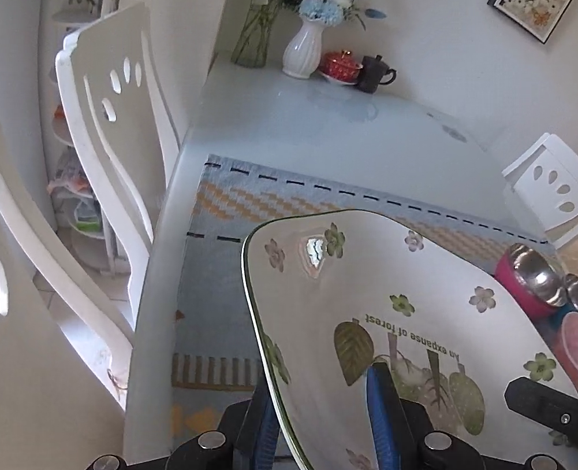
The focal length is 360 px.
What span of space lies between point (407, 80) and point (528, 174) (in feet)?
1.66

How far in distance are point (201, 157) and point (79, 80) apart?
207 millimetres

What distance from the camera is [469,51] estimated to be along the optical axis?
2.944ft

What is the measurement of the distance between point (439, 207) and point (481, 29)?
0.73m

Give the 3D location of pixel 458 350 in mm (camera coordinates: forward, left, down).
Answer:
(176, -96, 64)

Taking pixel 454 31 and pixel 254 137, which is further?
pixel 454 31

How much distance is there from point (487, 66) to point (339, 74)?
20.39 inches

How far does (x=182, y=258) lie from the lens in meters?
0.35

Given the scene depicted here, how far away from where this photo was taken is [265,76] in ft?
2.68

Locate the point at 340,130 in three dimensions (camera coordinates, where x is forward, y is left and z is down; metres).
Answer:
(0.676, -0.098, -0.207)

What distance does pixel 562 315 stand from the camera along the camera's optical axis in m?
0.41

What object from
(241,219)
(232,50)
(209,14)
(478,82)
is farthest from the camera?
(478,82)

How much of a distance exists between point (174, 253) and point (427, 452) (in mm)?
321

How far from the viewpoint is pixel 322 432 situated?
0.11 metres

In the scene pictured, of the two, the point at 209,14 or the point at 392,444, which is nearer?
the point at 392,444

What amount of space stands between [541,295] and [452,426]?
0.41 m

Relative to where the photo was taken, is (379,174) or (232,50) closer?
(379,174)

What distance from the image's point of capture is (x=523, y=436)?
0.13m

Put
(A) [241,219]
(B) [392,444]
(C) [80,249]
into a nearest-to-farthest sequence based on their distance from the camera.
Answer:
(B) [392,444], (A) [241,219], (C) [80,249]

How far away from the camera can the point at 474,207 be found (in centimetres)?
62.2

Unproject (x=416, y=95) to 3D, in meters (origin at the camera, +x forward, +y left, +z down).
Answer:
(1.014, -0.387, -0.454)

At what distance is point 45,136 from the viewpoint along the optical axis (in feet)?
3.01

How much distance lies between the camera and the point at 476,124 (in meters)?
1.09
